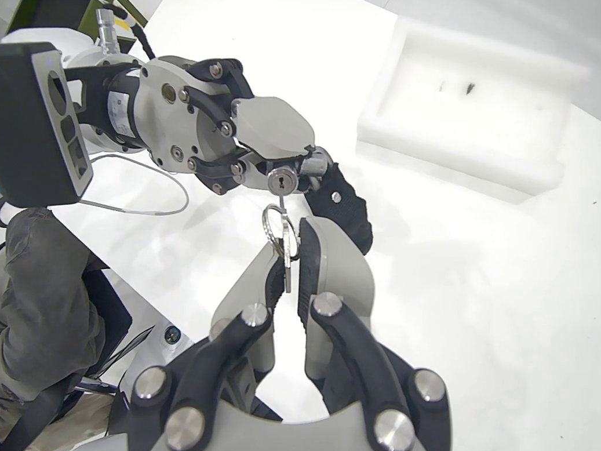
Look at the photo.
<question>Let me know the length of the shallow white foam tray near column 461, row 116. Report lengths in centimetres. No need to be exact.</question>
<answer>26 centimetres.</answer>
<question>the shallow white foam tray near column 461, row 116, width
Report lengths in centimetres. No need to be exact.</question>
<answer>17 centimetres.</answer>
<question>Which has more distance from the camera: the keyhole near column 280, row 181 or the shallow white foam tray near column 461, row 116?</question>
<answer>The shallow white foam tray.</answer>
